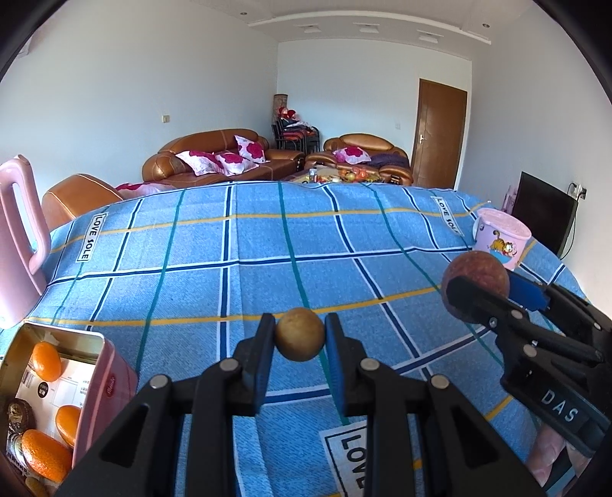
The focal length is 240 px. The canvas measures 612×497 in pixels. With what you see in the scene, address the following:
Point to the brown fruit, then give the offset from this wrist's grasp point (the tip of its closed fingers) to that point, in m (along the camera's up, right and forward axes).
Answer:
[476, 273], offset (0.028, 0.102, -0.024)

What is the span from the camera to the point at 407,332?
191mm

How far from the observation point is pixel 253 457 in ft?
0.335

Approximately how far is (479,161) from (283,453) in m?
4.195

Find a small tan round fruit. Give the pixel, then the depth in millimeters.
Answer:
(300,339), 105 millimeters

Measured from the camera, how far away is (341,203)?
34.1 centimetres

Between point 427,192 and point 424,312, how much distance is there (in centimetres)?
29.7

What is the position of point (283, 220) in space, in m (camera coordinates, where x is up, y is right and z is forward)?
(0.057, -0.022, 0.316)

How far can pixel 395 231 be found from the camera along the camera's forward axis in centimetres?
33.2

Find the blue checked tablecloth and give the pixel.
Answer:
[268,245]

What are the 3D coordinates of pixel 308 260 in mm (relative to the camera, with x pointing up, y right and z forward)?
(1, 10, 272)

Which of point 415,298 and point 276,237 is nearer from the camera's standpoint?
point 415,298

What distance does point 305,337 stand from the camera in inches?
4.13

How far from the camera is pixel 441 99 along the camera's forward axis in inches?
106.35

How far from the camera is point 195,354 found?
0.166 metres

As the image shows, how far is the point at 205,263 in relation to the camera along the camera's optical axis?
0.254m

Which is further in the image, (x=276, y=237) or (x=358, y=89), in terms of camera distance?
(x=358, y=89)

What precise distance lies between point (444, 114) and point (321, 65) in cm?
231.4

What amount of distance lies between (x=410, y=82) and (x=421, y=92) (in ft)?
0.846

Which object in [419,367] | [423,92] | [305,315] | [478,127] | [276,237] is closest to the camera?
[305,315]

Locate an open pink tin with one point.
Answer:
[103,386]
